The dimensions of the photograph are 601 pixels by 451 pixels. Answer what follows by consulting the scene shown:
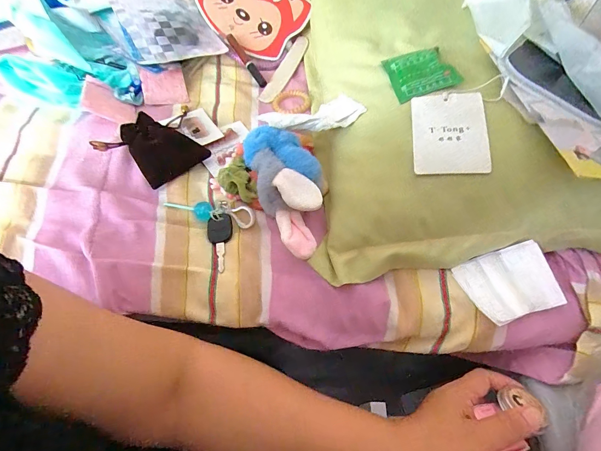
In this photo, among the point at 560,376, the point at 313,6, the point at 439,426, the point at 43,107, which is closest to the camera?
the point at 439,426

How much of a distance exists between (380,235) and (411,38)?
0.875 ft

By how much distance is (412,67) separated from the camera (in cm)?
34.5

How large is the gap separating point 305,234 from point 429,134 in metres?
0.152

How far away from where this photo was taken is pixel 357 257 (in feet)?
1.008

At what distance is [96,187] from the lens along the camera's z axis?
13.86 inches

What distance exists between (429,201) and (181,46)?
0.412 meters

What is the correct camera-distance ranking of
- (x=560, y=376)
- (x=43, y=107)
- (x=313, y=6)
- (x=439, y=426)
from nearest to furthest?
1. (x=439, y=426)
2. (x=560, y=376)
3. (x=43, y=107)
4. (x=313, y=6)

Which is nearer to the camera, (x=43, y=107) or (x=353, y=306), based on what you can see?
(x=353, y=306)

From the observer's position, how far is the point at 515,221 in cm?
29.3

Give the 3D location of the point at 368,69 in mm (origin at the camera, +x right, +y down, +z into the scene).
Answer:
(83, -193, 392)

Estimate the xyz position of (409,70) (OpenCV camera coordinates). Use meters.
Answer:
(0.118, -0.168, 0.344)

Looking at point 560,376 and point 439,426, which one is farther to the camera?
point 560,376

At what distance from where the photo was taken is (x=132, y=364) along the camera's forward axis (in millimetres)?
245

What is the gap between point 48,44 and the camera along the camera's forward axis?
0.440 meters

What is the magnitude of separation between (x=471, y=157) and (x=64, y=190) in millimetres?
427

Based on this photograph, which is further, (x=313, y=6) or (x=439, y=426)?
(x=313, y=6)

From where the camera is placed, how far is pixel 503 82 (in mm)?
314

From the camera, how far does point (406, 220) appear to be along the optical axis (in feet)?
0.969

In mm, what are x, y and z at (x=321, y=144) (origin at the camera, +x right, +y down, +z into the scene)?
(25, -99, 389)

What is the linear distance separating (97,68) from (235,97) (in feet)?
0.756

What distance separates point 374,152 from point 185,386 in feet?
0.896

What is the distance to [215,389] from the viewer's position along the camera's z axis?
26.5cm
